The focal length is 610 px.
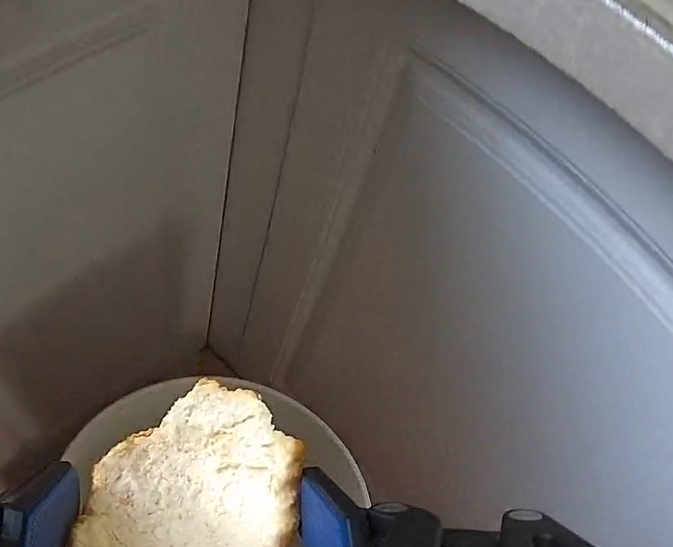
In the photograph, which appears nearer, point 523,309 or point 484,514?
point 523,309

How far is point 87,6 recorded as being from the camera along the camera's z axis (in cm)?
31.9

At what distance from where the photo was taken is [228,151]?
56.7 cm

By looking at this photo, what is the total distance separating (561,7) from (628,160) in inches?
3.94

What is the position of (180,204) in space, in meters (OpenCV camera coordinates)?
(-0.146, -0.067, 0.565)

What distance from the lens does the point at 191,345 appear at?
2.782ft

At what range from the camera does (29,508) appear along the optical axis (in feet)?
0.305

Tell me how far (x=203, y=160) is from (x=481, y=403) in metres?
0.328

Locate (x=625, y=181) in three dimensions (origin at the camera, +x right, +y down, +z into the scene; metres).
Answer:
(0.164, -0.053, 0.312)

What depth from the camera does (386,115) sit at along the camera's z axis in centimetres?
41.7

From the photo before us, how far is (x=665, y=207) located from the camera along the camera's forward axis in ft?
0.987

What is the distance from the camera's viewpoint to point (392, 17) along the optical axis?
361mm

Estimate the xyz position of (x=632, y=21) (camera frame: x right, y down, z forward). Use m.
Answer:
(0.131, -0.107, 0.222)

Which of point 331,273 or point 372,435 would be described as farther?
point 372,435

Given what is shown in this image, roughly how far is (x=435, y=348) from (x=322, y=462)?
5.50 inches

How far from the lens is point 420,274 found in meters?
0.486

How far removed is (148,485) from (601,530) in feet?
1.561

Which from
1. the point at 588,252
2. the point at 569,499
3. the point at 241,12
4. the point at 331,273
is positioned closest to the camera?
the point at 588,252

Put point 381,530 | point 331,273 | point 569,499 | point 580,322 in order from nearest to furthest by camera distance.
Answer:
point 381,530 → point 580,322 → point 569,499 → point 331,273

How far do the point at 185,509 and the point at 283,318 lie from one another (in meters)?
0.563

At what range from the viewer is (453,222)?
43.0 centimetres

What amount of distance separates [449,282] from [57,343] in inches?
14.88

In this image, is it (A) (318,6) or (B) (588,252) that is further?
(A) (318,6)
